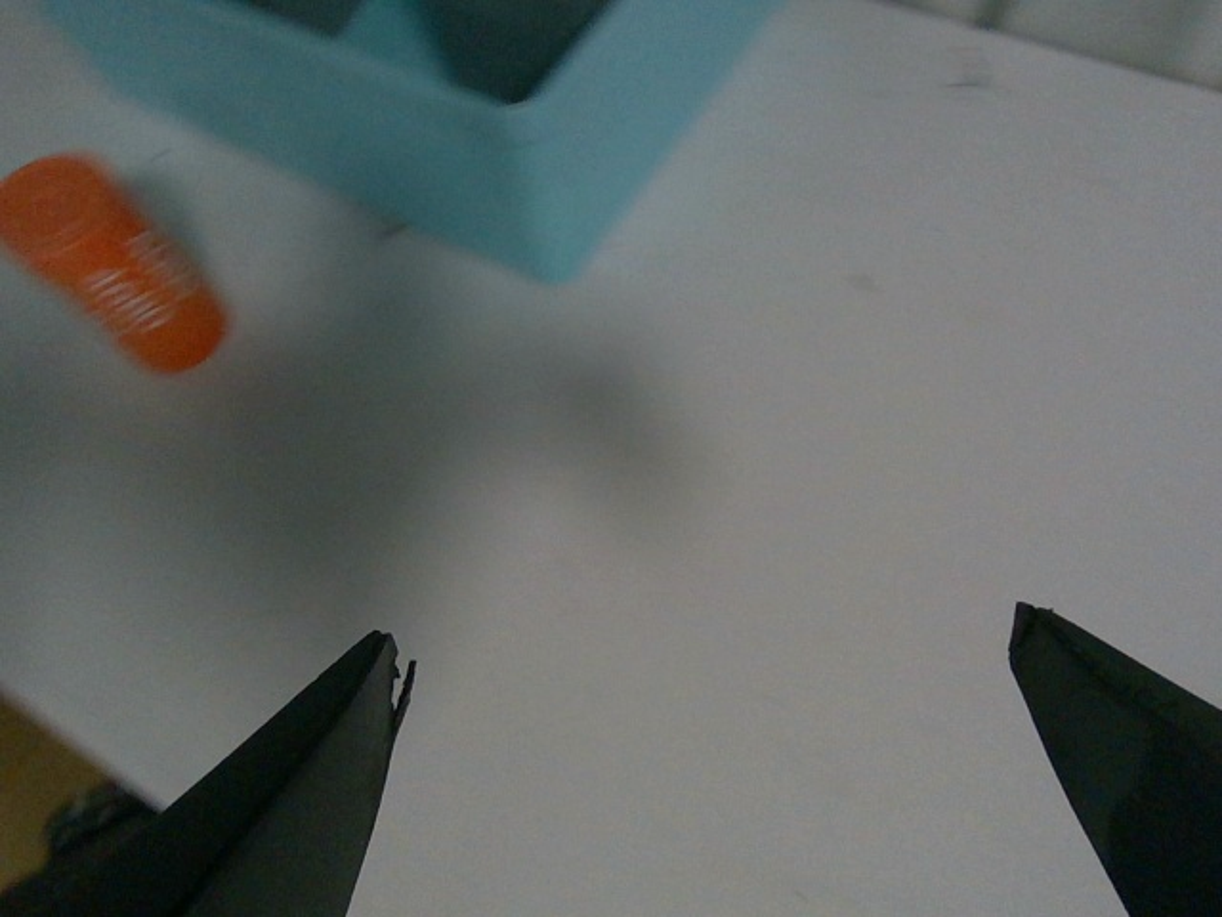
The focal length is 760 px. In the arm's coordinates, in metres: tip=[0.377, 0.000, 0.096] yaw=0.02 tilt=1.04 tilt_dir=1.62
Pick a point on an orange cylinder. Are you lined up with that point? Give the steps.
Orange cylinder: at (69, 220)
Spot straight below the gripper: (659, 798)
Offset right in the image ≈ -0.222 m
Offset up in the image ≈ 0.192 m
Image right, in the arm's axes = (cos(yaw), sin(yaw)) = (cos(0.02), sin(0.02)) = (1.000, 0.020)
Image up, in the arm's axes = (-sin(yaw), cos(yaw)) = (-0.020, 1.000)
Move = offset right × image right + offset up × image up = -0.222 × (1.000, 0.020) + 0.192 × (-0.020, 1.000) = (-0.226, 0.188) m
Target = tip + move = (0.377, 0.000) + (-0.226, 0.188) = (0.151, 0.188) m
Length of the move = √((-0.226)² + 0.188²) = 0.294 m
Lined up (within 0.02 m)? 0.294 ≥ 0.02, so no
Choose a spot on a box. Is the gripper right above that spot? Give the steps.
Box: at (499, 125)
Spot straight below the gripper: (659, 798)
Offset right in the image ≈ -0.052 m
Offset up in the image ≈ 0.202 m
Image right, in the arm's axes = (cos(yaw), sin(yaw)) = (cos(0.02), sin(0.02)) = (1.000, 0.020)
Image up, in the arm's axes = (-sin(yaw), cos(yaw)) = (-0.020, 1.000)
Move = offset right × image right + offset up × image up = -0.052 × (1.000, 0.020) + 0.202 × (-0.020, 1.000) = (-0.056, 0.201) m
Target = tip + move = (0.377, 0.000) + (-0.056, 0.201) = (0.321, 0.201) m
Length of the move = √((-0.056)² + 0.201²) = 0.209 m
Lined up (within 0.02 m)? 0.209 ≥ 0.02, so no
